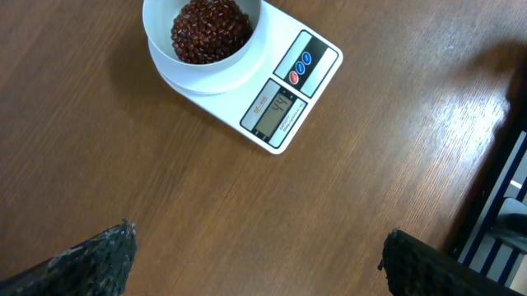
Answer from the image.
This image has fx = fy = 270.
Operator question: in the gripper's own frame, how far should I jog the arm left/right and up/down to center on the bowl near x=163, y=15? left 0.110 meters, up 0.076 meters
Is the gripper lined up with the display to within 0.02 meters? no
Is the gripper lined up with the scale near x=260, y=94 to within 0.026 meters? yes
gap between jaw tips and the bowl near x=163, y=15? roughly 0.286 meters
